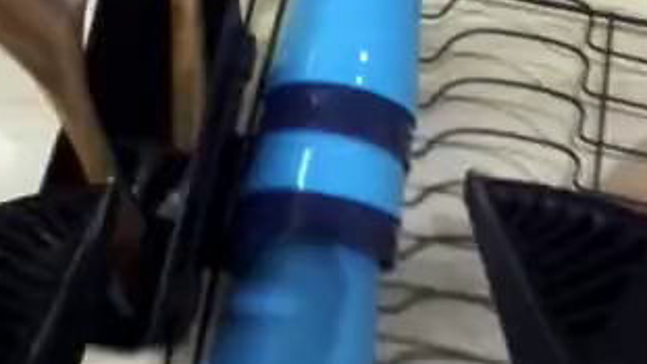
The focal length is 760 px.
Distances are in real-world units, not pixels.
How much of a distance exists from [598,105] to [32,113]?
0.319 meters

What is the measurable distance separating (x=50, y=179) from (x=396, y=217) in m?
0.148

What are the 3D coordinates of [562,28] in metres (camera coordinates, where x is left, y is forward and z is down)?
(-0.141, 0.452, -0.091)

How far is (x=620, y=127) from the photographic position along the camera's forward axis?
0.442m

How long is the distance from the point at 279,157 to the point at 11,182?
16.3 cm

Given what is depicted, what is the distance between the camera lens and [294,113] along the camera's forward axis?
13.08 inches

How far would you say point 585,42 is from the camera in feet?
1.479

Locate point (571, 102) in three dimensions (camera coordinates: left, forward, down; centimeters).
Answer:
(-14.1, 44.2, -4.6)

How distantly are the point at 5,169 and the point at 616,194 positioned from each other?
0.330m

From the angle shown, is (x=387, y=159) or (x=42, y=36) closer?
(x=42, y=36)

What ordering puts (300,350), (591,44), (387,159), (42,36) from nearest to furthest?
(42,36)
(300,350)
(387,159)
(591,44)

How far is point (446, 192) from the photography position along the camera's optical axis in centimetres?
42.1

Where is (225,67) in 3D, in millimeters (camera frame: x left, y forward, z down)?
(39, 301, -46)

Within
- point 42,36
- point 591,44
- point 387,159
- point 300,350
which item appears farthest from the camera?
point 591,44

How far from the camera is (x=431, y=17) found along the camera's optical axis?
43.8 cm

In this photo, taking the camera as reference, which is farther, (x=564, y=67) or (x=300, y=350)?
(x=564, y=67)

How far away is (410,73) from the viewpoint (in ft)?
1.172

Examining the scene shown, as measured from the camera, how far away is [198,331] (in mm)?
389

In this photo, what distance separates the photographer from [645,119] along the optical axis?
1.459ft

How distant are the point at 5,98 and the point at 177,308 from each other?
18.9 centimetres

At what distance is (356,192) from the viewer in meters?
0.325

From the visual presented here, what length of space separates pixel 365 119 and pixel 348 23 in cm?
4.7
